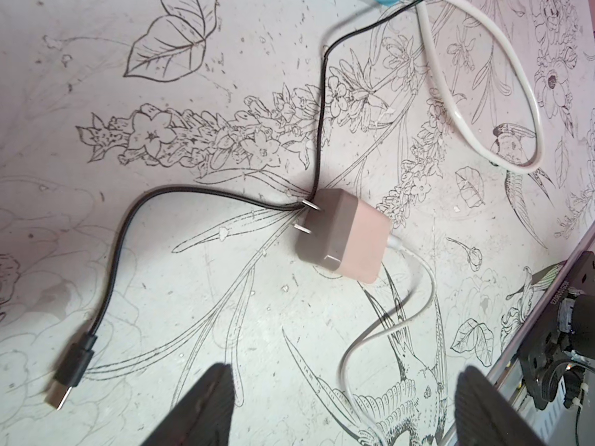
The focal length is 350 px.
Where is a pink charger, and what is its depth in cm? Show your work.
Pixel: (343, 236)
Edge pixels: (304, 217), (385, 249)
Apparent size = √((385 - 304)² + (249 - 217)²) = 87 px
Real size ≈ 5.1 cm
Depth = focal length × real size / apparent size = 350 × 5.1 / 87 = 20.5 cm
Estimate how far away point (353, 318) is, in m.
0.23
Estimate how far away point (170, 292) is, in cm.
16.3
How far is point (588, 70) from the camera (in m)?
0.50
